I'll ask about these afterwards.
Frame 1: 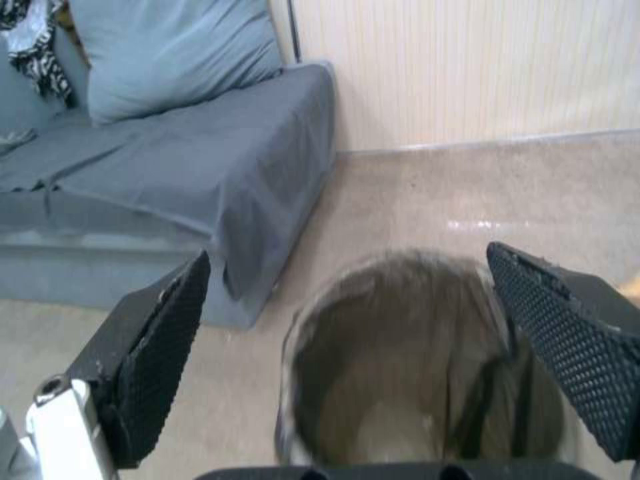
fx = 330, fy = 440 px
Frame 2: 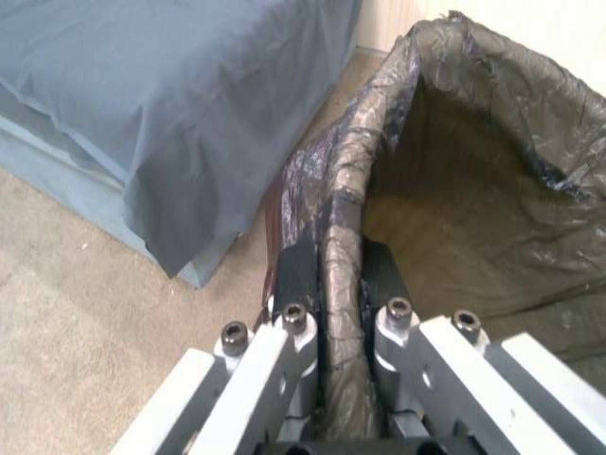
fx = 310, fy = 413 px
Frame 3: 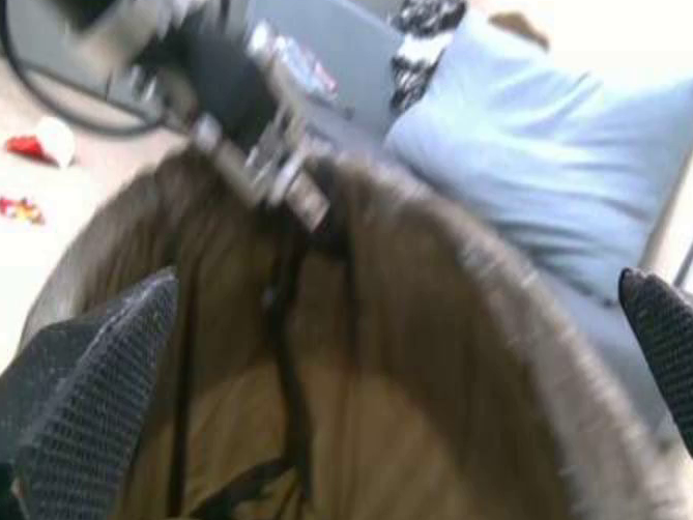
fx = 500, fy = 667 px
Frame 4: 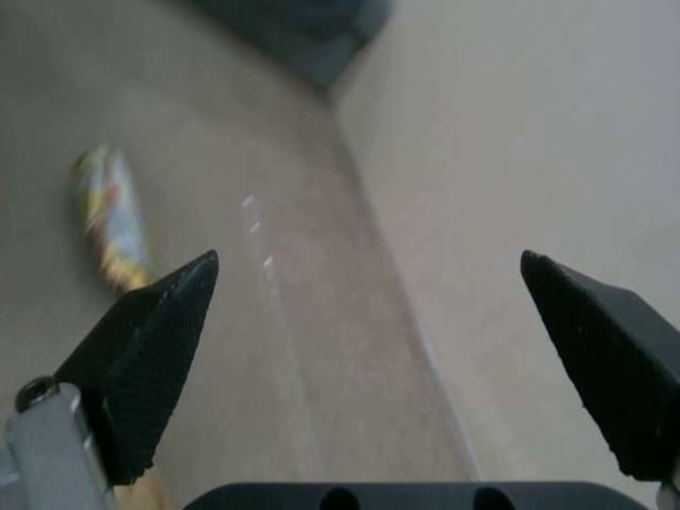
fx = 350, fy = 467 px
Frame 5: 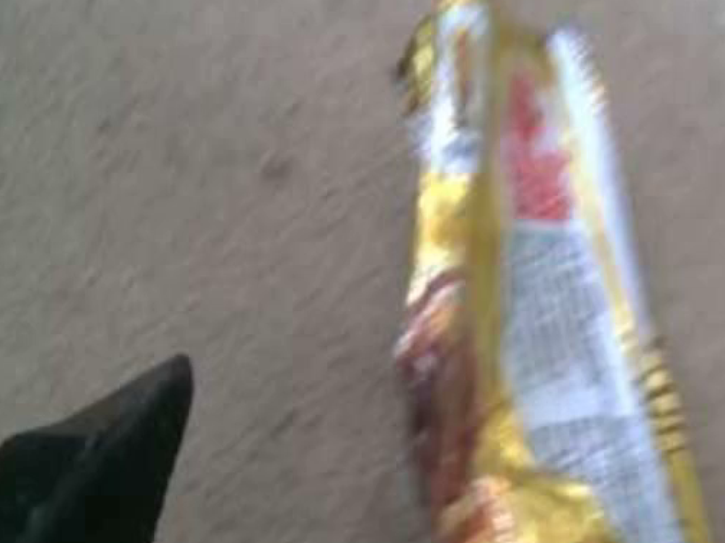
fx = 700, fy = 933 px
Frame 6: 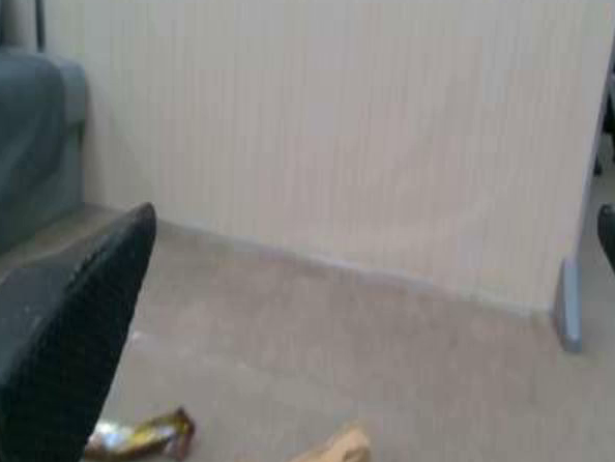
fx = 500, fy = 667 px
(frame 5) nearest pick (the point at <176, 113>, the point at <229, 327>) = the point at <229, 327>
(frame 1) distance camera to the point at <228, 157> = 0.65 m
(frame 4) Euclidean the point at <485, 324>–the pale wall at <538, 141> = 0.29 m
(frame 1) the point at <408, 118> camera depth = 1.21 m
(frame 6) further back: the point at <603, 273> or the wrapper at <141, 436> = the point at <603, 273>
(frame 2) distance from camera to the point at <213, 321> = 0.52 m
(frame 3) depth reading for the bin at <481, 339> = 0.21 m
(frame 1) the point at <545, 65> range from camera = 1.02 m
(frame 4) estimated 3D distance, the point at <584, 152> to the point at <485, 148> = 0.17 m
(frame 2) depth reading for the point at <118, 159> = 0.34 m
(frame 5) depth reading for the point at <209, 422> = 0.20 m
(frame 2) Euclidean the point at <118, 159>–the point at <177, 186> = 0.07 m
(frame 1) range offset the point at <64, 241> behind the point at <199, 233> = 0.15 m
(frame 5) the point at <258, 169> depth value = 0.24 m
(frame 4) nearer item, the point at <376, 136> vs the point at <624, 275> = the point at <624, 275>
